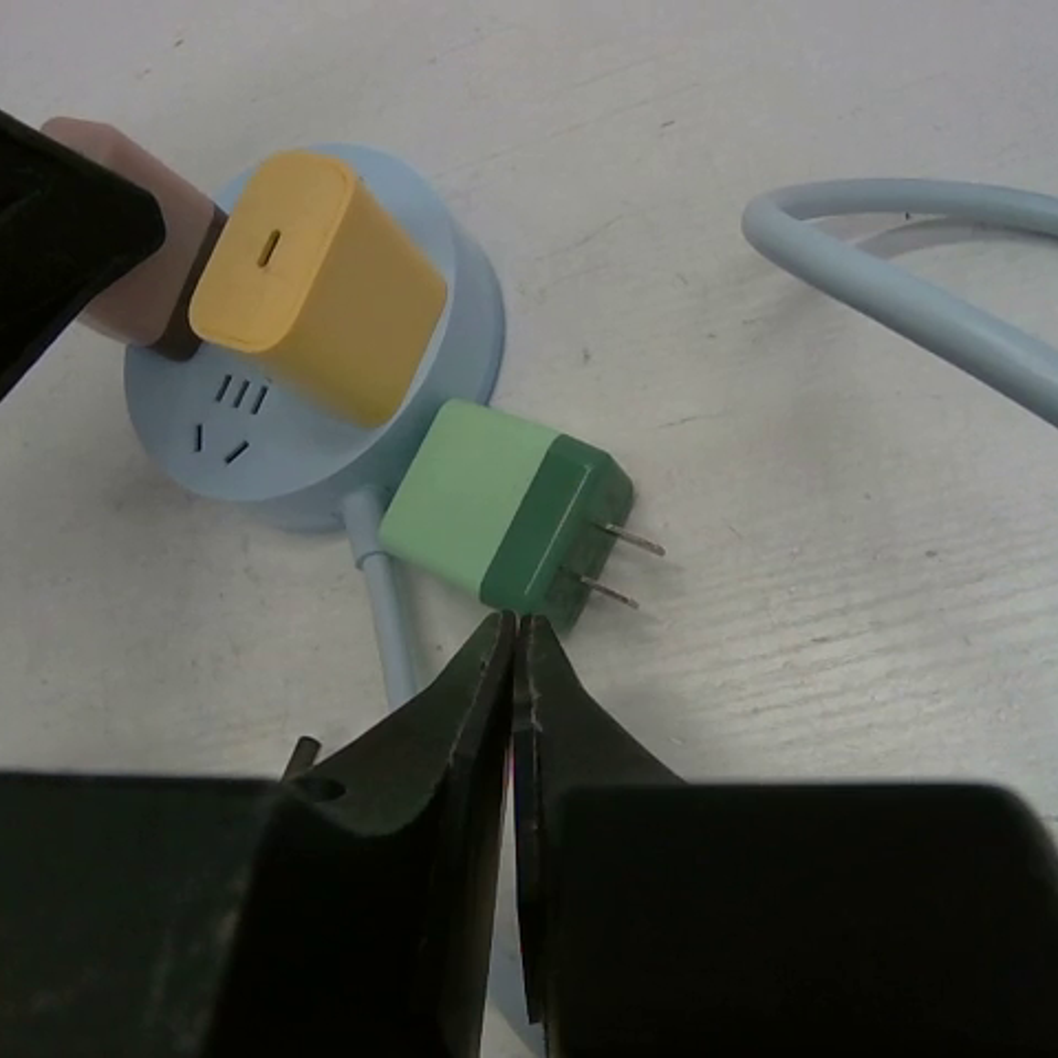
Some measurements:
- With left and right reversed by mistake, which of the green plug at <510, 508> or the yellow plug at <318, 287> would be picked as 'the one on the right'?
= the yellow plug
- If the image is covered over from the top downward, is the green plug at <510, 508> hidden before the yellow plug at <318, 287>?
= no
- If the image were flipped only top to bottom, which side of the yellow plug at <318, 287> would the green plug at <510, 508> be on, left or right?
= right
